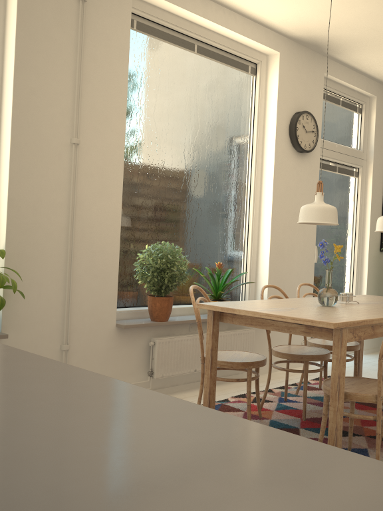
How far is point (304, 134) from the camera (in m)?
5.243
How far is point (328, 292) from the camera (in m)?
3.348
